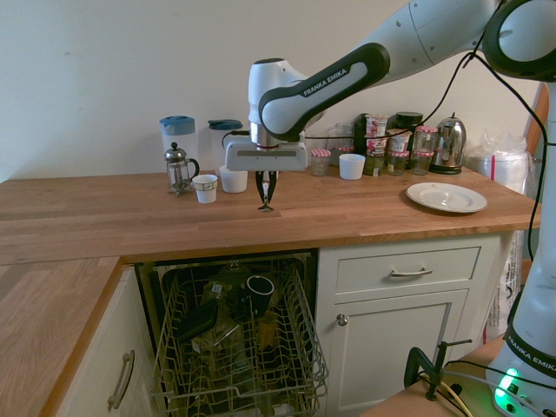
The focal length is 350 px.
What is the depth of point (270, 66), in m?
0.719
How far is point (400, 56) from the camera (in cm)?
56.4
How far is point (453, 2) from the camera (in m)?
0.507
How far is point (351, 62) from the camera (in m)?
0.573
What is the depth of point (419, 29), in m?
0.538
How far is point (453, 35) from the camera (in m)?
0.526
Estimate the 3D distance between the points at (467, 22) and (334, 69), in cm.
20.3
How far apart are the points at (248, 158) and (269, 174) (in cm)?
7.2
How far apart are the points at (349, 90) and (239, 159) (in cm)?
34.6
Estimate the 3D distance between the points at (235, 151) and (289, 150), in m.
0.131
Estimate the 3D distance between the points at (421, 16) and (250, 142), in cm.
43.3
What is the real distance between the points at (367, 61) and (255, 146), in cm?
34.7
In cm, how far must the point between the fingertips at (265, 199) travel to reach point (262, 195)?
2.2
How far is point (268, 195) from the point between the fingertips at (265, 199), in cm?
2.4
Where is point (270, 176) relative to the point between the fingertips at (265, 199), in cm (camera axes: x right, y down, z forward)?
1.5, -5.7, -4.8
